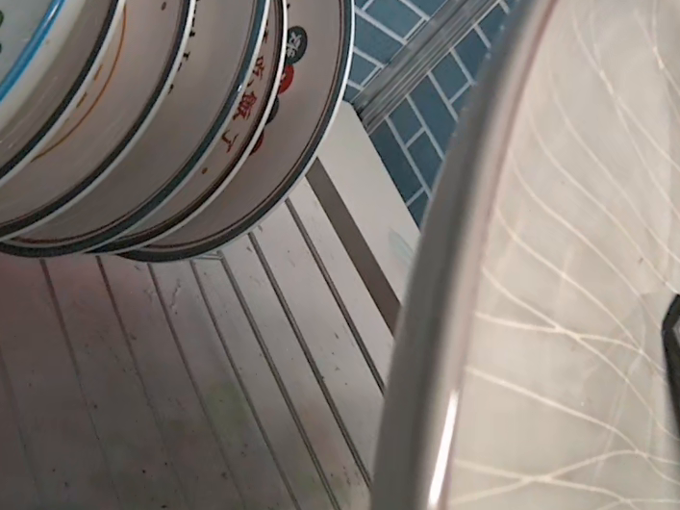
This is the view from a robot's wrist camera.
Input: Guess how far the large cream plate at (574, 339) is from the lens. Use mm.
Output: 135mm
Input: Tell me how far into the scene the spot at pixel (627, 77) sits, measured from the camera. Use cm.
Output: 15.6cm
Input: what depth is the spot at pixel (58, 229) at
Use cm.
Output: 28.2cm
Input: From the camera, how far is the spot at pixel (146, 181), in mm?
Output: 273mm
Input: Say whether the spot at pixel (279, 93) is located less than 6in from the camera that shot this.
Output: no
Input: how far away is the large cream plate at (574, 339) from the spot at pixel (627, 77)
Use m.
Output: 0.066m
